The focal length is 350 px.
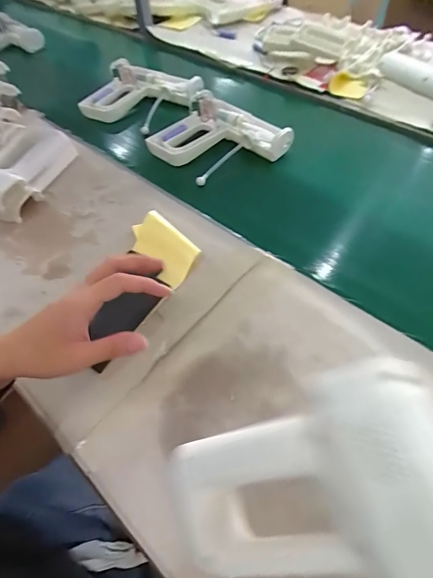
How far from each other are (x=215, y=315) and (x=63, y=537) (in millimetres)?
308

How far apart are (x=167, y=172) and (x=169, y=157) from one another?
30 mm

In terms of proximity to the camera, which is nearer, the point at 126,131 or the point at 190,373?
the point at 190,373

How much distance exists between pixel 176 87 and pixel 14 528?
836 mm

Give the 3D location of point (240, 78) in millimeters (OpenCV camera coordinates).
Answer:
(58, -503, 831)

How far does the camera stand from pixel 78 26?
4.109ft

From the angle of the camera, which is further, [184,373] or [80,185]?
[80,185]

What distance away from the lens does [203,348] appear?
0.42 metres

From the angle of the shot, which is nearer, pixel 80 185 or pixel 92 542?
pixel 92 542

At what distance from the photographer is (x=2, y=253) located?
535mm

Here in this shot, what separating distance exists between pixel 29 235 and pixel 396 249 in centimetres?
63.0

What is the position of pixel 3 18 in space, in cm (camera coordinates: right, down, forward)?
(-65.2, -82.8, 106.5)

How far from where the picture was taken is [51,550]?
1.271ft

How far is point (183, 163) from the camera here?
64.6cm

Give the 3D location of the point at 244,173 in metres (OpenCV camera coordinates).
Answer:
(0.051, -0.212, 0.639)

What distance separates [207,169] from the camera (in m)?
0.62

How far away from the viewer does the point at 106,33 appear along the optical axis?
1.15 metres

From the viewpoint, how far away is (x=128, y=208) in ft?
1.84

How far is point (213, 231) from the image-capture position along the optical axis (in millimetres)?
525

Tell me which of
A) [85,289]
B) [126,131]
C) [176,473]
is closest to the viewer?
[176,473]

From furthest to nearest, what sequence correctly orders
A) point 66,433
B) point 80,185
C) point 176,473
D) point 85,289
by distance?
point 80,185
point 66,433
point 85,289
point 176,473

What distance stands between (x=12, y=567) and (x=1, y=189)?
489 millimetres

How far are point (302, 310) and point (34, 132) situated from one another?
566 mm
